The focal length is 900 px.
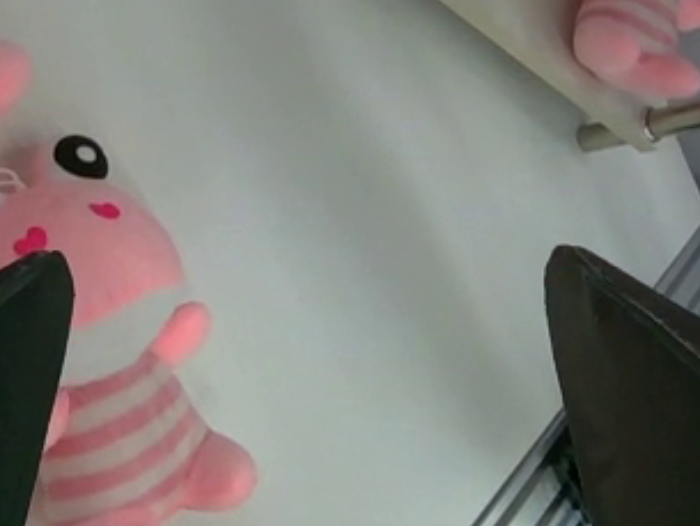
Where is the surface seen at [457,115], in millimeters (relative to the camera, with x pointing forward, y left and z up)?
(682, -82, 113)

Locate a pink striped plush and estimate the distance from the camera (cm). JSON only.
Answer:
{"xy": [122, 258], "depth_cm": 39.7}

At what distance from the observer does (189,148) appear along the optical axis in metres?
0.52

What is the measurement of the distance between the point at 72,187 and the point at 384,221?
0.853 ft

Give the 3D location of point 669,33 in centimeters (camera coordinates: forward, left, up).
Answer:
(65.8, -23.5, 17.0)

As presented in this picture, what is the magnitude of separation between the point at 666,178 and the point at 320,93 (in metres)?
0.44

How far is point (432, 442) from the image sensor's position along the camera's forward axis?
0.63 meters

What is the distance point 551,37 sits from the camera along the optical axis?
663mm

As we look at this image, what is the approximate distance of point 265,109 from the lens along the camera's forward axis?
0.56 m

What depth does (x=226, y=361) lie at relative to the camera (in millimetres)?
524

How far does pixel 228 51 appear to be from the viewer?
1.785 ft

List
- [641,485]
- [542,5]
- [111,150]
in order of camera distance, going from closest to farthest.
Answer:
[641,485] → [111,150] → [542,5]

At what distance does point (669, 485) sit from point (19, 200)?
0.35m

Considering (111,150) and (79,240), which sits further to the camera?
(111,150)

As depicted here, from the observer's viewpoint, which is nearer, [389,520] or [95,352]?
[95,352]

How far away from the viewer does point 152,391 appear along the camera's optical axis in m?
0.42

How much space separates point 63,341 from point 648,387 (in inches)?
3.55

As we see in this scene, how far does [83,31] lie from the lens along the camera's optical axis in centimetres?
48.0
